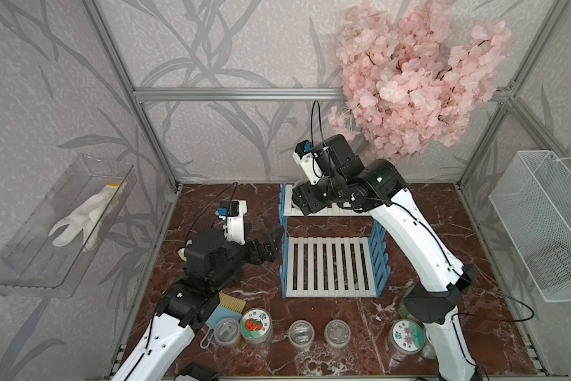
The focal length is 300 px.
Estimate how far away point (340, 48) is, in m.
0.758
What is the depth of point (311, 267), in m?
0.973
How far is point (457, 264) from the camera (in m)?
0.514
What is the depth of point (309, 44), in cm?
87.4
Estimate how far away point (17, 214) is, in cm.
60.3
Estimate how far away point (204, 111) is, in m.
1.028
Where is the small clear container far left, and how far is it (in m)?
(227, 332), 0.800 m
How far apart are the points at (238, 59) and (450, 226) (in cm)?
90.3
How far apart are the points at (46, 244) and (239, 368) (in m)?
0.537
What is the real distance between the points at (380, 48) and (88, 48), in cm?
75.6
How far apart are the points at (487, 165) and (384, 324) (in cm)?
71.0
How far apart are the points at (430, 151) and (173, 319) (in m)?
1.050
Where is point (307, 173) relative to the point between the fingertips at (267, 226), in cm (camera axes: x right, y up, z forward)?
9.5, 11.9, -7.4
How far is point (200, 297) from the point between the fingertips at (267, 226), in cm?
24.6
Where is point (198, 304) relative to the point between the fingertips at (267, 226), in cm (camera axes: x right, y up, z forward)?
-8.9, -11.8, -21.1
